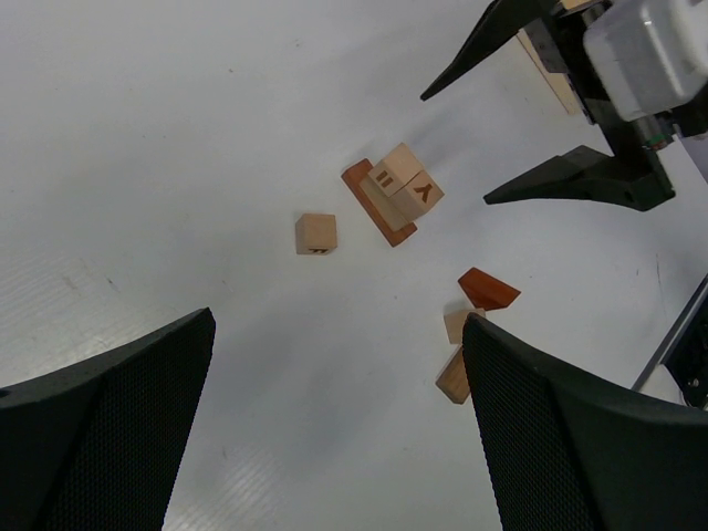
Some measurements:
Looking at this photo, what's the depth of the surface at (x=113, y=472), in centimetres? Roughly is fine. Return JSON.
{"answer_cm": 9}

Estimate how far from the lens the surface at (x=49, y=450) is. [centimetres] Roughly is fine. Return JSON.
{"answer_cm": 7}

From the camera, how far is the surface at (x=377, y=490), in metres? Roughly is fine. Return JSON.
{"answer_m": 0.38}

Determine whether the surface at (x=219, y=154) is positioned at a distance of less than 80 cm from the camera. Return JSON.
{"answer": true}

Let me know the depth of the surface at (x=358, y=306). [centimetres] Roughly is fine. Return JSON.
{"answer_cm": 41}

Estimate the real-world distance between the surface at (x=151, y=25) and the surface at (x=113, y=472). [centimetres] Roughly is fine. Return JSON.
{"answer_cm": 42}

